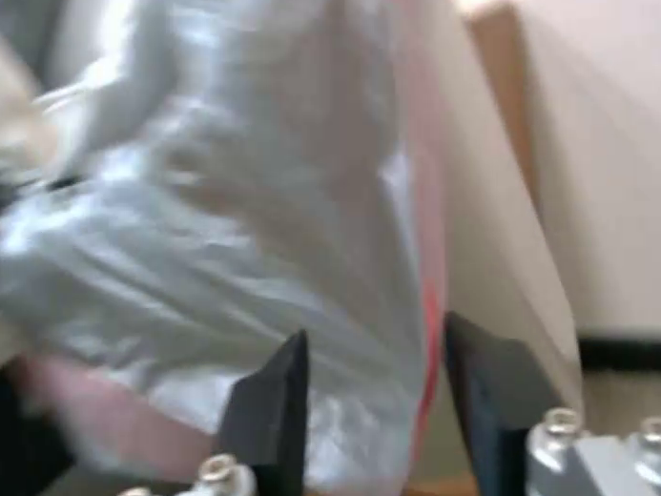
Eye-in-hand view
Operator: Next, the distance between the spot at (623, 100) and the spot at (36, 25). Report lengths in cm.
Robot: 83.9 cm
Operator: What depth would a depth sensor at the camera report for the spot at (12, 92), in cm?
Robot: 51.0 cm
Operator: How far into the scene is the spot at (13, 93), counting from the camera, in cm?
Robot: 51.1 cm
